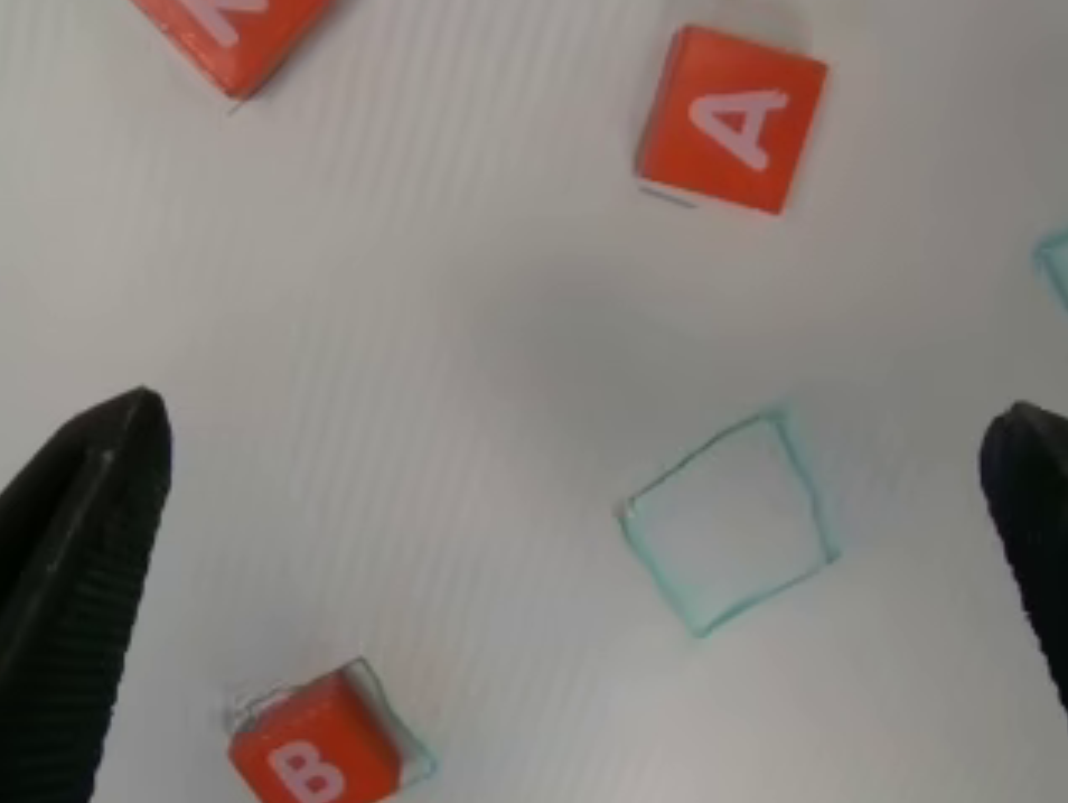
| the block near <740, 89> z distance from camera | 20.8 centimetres |
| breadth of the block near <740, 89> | 3.0 centimetres |
